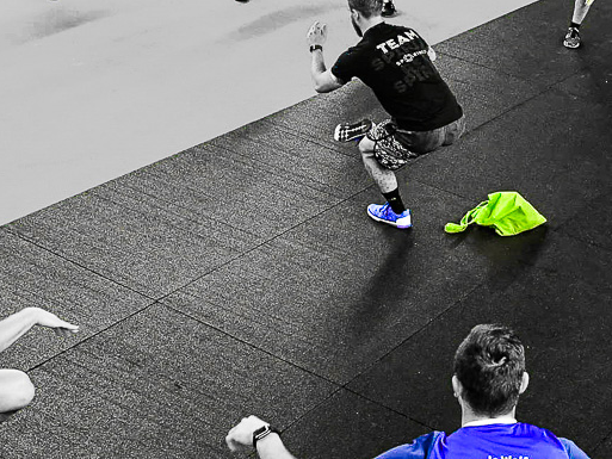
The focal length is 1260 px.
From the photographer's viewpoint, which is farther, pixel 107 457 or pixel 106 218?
pixel 106 218

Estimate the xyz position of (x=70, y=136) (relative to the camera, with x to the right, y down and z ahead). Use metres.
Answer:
(-1.45, -0.58, 7.94)

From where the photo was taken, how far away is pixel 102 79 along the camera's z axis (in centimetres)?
884

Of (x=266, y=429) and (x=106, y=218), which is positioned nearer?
(x=266, y=429)

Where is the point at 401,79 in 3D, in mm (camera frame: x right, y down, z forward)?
(510, -800, 6654)

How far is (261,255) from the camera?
6670mm

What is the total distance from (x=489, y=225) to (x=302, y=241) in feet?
3.55

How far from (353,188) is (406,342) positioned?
5.65ft

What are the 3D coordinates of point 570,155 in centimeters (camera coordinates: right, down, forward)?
(174, -49, 814)

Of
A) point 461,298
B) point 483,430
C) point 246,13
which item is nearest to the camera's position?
point 483,430

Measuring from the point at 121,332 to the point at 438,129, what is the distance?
6.72 ft

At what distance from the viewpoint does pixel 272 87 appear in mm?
8911

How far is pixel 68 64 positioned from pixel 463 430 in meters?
6.49

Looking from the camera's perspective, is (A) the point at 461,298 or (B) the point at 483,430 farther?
(A) the point at 461,298

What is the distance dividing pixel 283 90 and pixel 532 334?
339 centimetres

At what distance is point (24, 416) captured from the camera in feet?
17.4

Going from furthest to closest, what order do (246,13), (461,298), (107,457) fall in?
(246,13) > (461,298) > (107,457)

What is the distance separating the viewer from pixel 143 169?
7558 mm

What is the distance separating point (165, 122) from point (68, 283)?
217 centimetres

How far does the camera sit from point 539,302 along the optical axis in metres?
6.41

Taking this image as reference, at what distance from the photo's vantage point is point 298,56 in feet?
31.1

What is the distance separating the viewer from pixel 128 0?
10.4m

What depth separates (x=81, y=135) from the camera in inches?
314
